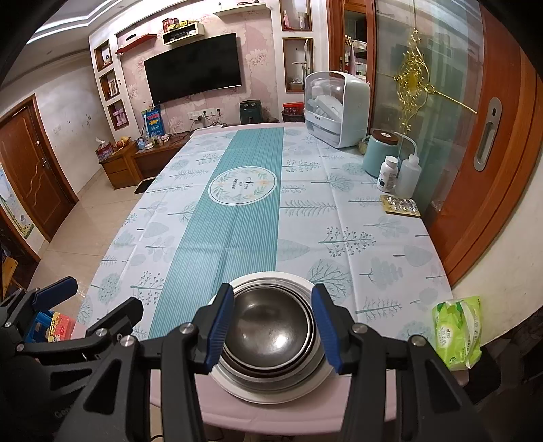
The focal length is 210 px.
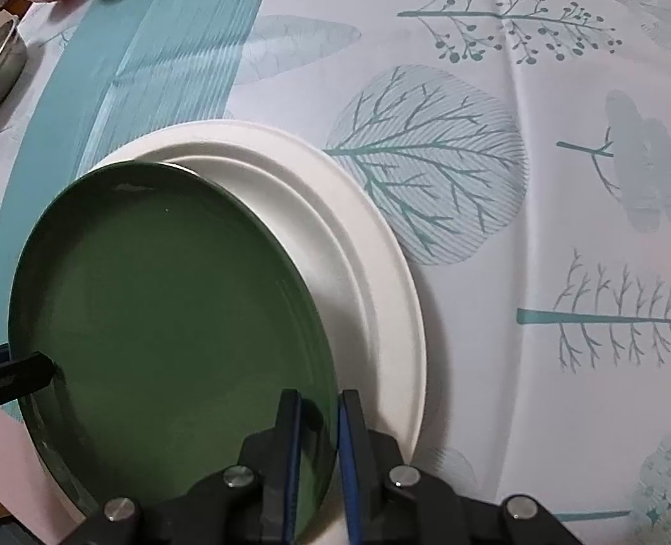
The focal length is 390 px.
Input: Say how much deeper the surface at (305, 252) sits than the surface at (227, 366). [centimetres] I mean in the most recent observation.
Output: 2.1
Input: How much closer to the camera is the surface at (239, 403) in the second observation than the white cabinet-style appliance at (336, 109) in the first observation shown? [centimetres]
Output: 52.1
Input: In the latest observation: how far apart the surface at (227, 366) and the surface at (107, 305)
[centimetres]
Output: 6.6
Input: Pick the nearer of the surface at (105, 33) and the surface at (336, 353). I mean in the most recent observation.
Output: surface at (336, 353)
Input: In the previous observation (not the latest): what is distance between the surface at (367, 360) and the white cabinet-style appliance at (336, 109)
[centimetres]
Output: 81.0
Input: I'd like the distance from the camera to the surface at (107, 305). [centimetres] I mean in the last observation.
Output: 14.9
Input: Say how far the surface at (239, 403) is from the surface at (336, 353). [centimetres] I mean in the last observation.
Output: 4.0
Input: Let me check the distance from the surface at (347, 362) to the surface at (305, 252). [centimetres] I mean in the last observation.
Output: 4.7
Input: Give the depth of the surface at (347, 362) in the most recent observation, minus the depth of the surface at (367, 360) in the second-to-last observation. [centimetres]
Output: 7.8
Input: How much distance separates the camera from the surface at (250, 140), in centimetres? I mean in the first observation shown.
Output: 82.2
